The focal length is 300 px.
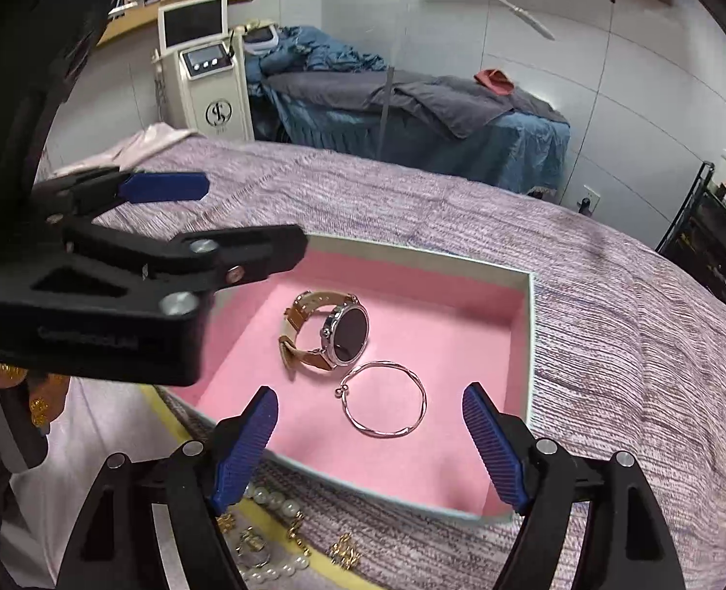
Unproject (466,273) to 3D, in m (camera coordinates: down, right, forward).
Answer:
(-0.015, 0.069, 0.190)

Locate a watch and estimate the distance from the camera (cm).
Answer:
(345, 329), 18.1 cm

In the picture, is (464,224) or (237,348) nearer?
(237,348)

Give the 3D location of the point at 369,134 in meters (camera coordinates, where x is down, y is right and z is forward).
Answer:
(-0.533, 0.017, 0.888)

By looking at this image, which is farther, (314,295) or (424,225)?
(424,225)

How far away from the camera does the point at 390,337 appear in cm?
20.6

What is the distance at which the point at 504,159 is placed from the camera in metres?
0.679

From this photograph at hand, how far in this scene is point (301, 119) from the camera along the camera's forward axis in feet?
3.973

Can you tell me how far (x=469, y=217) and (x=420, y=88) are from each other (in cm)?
62.8

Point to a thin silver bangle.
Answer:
(384, 399)

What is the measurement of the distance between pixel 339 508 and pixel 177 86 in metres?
1.507

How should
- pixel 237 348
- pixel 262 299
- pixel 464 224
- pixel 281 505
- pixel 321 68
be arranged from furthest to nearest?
pixel 321 68
pixel 464 224
pixel 262 299
pixel 237 348
pixel 281 505

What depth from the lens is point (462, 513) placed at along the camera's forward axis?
3.33 inches

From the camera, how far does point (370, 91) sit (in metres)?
0.801

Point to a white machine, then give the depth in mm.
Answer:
(211,78), 950 mm

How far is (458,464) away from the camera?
5.53 inches

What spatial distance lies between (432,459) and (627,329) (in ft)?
0.643

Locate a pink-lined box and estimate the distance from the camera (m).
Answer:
(527, 351), 0.138 m

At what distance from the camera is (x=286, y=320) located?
205mm

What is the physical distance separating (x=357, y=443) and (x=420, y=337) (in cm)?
8.5

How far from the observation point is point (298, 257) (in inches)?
4.23
